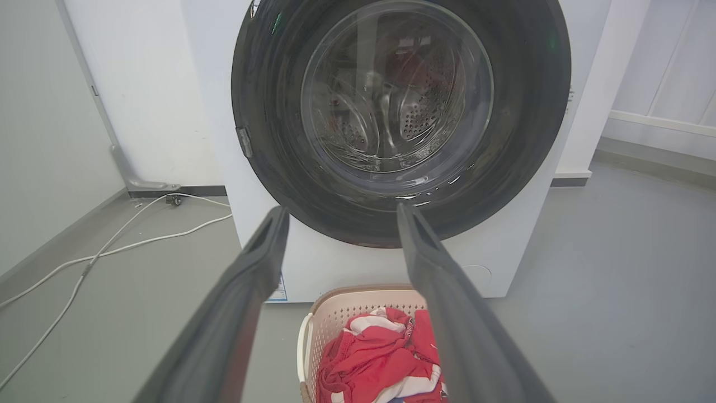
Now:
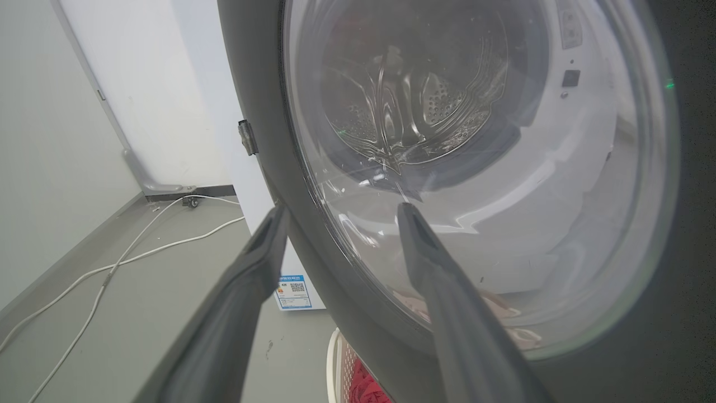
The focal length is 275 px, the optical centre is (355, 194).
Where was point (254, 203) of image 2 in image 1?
[241, 199]
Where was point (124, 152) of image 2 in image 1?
[112, 147]
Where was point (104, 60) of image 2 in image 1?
[102, 58]
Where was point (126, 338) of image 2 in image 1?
[104, 325]
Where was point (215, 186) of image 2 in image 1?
[199, 186]
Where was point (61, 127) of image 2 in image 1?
[53, 119]
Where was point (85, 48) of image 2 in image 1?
[83, 46]
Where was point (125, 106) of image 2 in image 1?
[117, 103]
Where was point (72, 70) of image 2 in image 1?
[69, 65]
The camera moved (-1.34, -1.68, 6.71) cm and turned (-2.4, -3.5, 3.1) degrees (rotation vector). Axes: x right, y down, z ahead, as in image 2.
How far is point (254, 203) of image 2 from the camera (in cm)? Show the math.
In image 1: (241, 199)
Lens distortion: small
Without the rotation = (241, 199) rotated by (2.4, 3.5, -3.1) degrees = (260, 193)
Parallax in y = 193 - 203 = -10 px
Pixels from centre = 193 - 194 = -1 px
Depth = (focal length · move down - pixels from centre · move ahead) / parallax = (275 · (-1.68) - (-1) · 6.71) / (-10) = (-462 - (-6.71)) / (-10) = -455.29 / (-10) = 45.5 cm
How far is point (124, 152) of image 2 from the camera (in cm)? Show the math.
In image 1: (112, 147)
Lens distortion: too large to triangulate
Estimated depth ≈ 102.4 cm
